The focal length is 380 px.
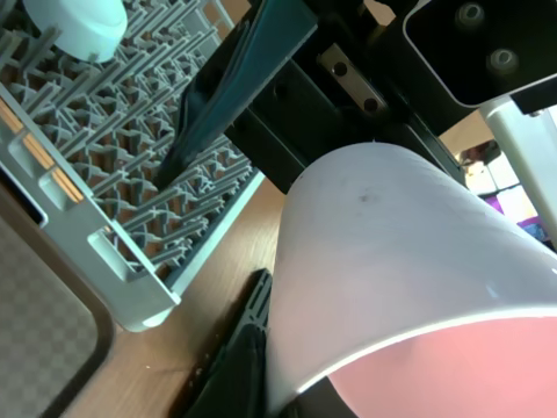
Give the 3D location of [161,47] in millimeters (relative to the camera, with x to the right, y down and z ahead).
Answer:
(-166, -230, 528)

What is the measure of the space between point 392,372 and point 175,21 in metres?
0.68

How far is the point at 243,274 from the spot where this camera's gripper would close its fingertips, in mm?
561

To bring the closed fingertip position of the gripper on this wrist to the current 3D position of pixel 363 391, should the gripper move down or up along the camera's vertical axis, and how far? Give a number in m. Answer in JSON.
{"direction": "down", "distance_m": 0.021}

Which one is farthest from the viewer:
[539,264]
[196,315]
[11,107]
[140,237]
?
[196,315]

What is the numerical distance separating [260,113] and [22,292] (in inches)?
13.18

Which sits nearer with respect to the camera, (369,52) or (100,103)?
(369,52)

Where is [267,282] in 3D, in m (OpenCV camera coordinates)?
(-0.021, 0.132, 0.678)

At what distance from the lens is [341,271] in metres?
0.07

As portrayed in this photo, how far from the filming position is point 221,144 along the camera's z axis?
2.157 feet

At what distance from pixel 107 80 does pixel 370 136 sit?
0.42m

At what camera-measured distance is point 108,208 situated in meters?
0.46

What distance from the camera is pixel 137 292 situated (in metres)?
0.40

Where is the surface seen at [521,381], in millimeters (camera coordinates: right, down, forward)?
(61, 44, 97)

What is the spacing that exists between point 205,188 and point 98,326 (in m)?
0.27

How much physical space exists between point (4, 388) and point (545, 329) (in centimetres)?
40.6

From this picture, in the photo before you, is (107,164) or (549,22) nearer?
(549,22)

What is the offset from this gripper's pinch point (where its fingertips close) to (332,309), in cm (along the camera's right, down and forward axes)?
(1.4, -1.7, -3.0)

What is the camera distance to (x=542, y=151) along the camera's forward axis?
0.23m

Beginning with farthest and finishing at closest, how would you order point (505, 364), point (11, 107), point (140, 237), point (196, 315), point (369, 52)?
1. point (196, 315)
2. point (140, 237)
3. point (11, 107)
4. point (369, 52)
5. point (505, 364)

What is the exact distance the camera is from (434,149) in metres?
0.16

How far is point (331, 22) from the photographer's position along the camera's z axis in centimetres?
14.8

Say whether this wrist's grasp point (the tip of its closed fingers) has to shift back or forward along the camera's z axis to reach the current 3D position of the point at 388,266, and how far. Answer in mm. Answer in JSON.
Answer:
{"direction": "back", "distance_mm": 28}

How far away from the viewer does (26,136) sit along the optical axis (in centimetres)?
33.4

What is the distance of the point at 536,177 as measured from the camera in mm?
238

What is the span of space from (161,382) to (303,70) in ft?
1.40
